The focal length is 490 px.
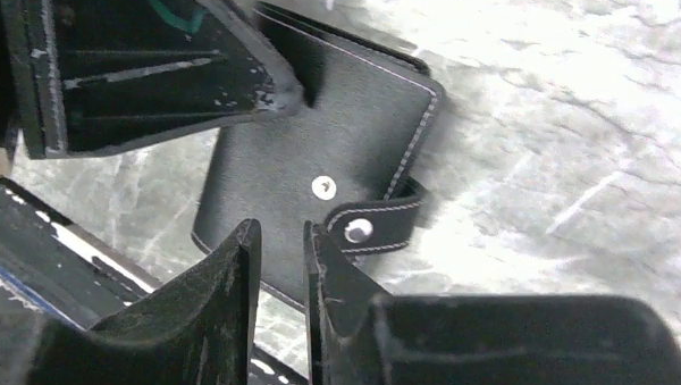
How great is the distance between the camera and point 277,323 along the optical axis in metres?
0.238

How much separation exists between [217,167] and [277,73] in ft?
0.207

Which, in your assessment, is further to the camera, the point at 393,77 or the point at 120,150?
the point at 393,77

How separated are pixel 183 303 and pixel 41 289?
0.272 metres

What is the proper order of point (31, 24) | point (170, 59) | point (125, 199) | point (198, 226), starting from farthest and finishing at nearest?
point (125, 199), point (198, 226), point (170, 59), point (31, 24)

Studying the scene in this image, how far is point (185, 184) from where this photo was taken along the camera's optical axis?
233mm

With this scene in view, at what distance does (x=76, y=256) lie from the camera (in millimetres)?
278

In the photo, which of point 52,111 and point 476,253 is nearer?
point 52,111

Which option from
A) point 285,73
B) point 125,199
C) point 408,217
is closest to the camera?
point 285,73

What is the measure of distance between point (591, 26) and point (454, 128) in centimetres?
5.3

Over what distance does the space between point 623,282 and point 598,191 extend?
33 millimetres

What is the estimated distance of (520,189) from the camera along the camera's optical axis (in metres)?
0.179

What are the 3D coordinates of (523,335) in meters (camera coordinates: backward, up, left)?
(-0.034, -0.009, -0.012)

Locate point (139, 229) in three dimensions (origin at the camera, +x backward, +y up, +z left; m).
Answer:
(-0.253, -0.020, 0.107)

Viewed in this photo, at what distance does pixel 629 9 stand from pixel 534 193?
6.4cm

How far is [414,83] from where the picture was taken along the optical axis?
165mm

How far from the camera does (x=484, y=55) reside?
170mm

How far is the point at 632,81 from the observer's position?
0.158 metres

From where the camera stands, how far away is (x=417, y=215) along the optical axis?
185 mm

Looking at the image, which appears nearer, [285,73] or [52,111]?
[52,111]

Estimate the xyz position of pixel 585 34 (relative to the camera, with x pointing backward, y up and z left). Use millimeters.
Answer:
(-158, 50, -76)

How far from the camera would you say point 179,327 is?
69mm

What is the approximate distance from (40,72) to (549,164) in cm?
15.7
